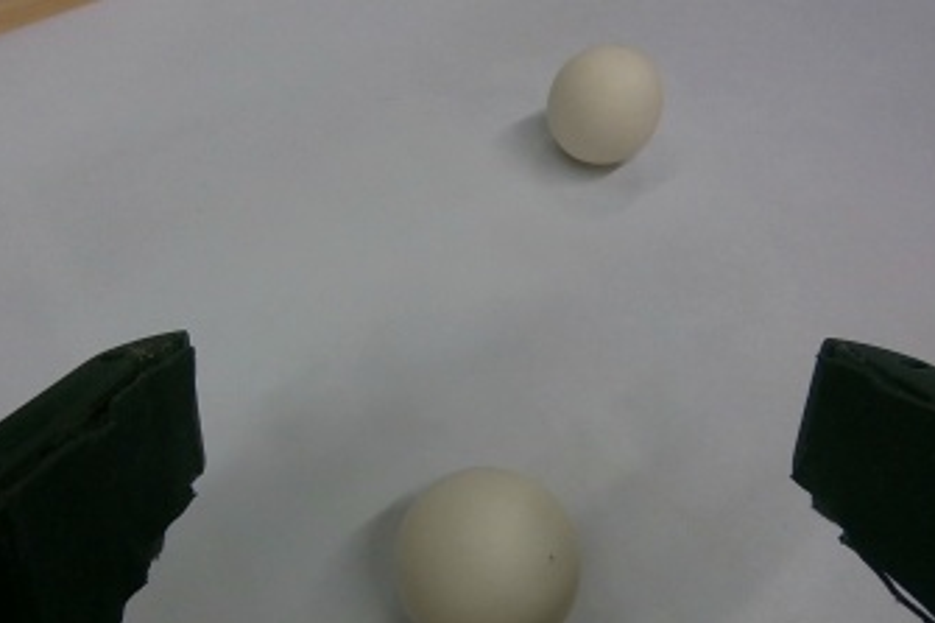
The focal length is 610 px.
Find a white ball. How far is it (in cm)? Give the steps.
Location: (607, 88)
Edges: (605, 46), (605, 163)
Span in the image = 163 − 46 = 117 px
Real span ≈ 3.9 cm
Distance = focal length × real span / span in the image = 610 × 3.9 / 117 = 20.3 cm
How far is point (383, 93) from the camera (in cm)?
25.1
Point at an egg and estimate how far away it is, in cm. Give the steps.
Location: (487, 560)
Edges: (397, 564), (579, 564)
Span in the image = 579 − 397 = 182 px
Real span ≈ 3.7 cm
Distance = focal length × real span / span in the image = 610 × 3.7 / 182 = 12.4 cm
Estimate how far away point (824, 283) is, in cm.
20.1
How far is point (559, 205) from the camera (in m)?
0.218
